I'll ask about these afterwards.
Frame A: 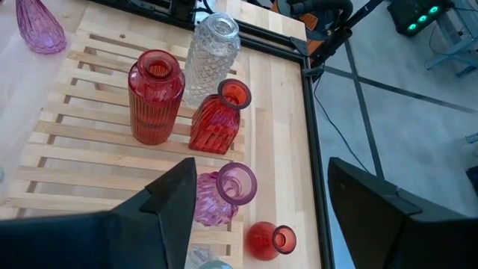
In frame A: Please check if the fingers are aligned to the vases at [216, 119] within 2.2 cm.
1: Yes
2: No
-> 2
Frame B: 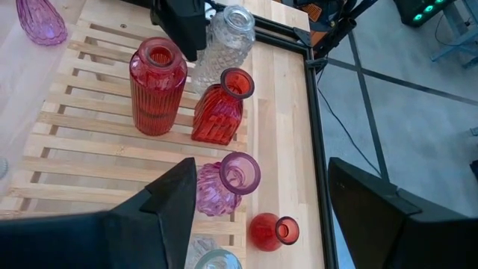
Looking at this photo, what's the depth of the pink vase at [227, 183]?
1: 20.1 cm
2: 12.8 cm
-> 1
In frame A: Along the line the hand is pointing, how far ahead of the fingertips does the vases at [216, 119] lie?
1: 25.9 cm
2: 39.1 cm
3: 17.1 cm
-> 3
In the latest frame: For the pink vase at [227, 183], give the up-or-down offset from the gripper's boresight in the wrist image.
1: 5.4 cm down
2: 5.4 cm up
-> 1
